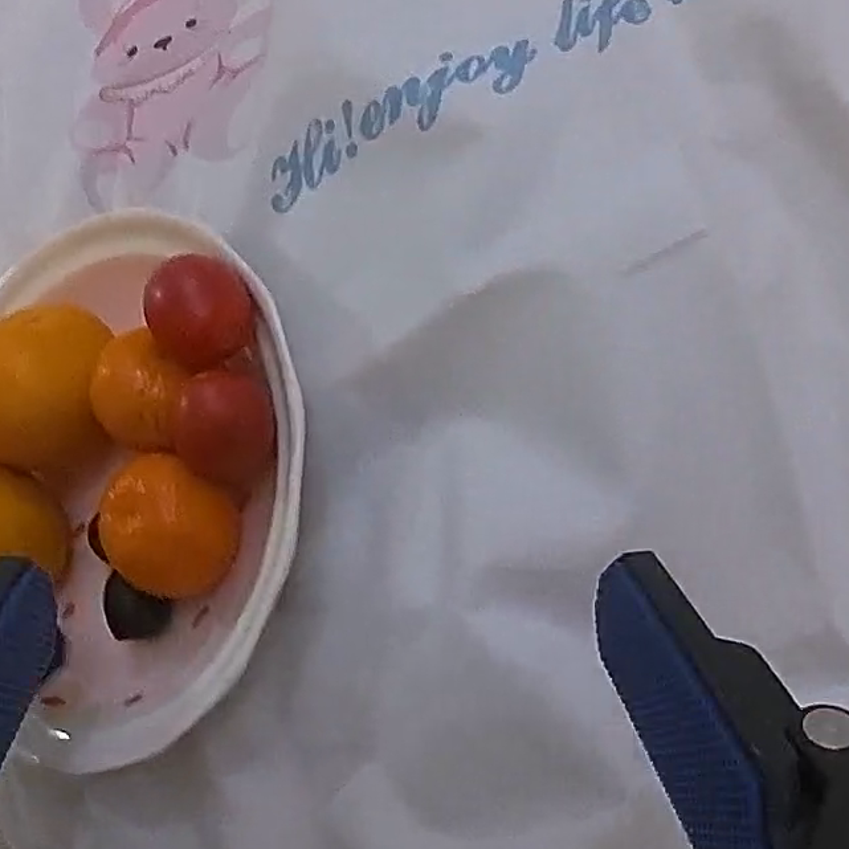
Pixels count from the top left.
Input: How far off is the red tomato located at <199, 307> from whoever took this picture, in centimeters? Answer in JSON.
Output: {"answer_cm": 23.3}
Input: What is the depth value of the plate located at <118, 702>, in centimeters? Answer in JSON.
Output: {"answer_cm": 24.8}
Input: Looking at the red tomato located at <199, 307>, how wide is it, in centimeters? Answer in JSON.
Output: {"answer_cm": 3.2}
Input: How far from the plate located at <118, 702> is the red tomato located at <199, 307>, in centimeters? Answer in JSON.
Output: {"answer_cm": 13.4}
